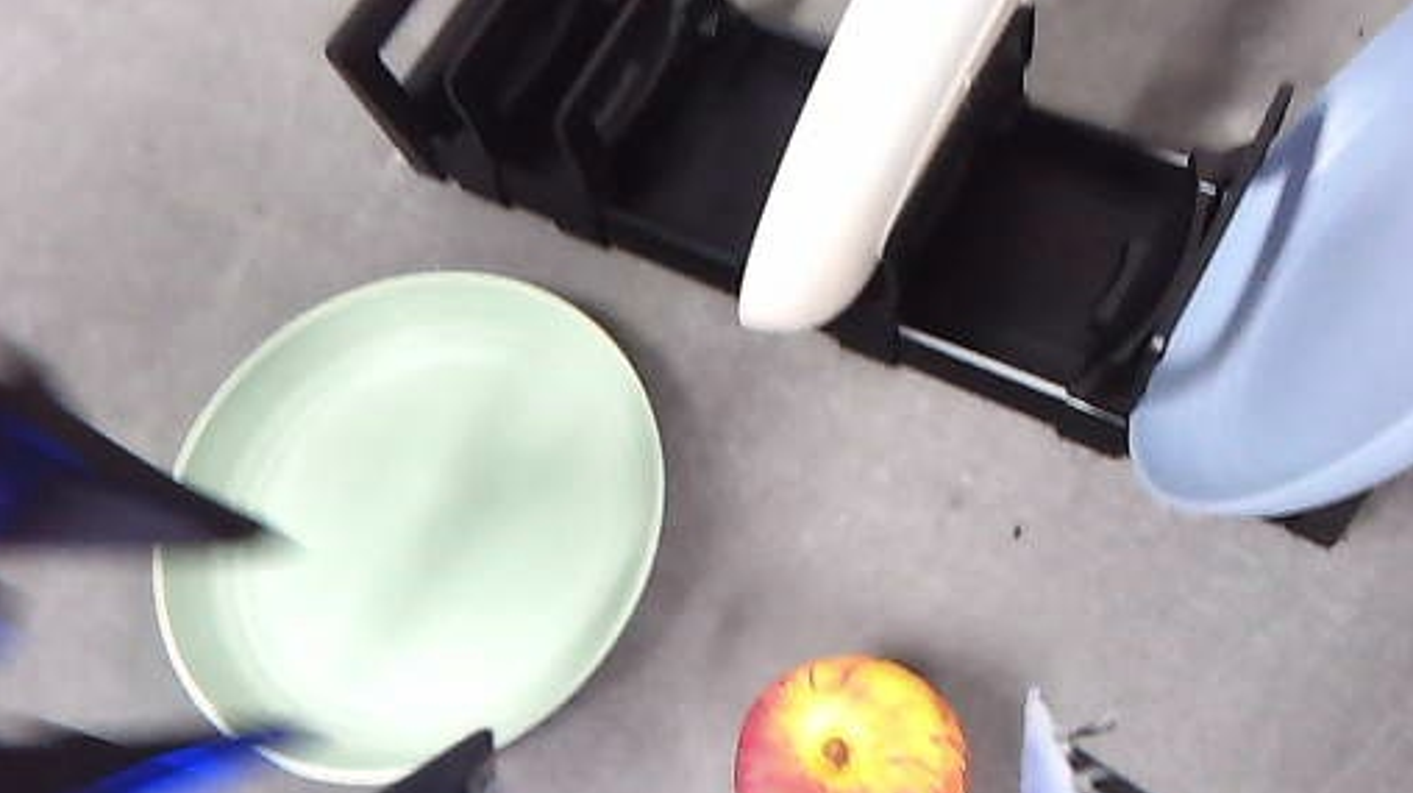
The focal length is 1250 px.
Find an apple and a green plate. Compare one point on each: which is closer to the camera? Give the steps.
Apple: pixel (855, 766), depth ≈ 36.6 cm
Green plate: pixel (421, 513), depth ≈ 48.5 cm
Compare the depths: 36.6 < 48.5
Closer: apple
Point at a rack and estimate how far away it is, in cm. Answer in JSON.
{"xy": [699, 137], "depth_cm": 51.7}
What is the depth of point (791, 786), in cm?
36.7
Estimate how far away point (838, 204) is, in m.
0.327
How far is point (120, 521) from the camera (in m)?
0.297
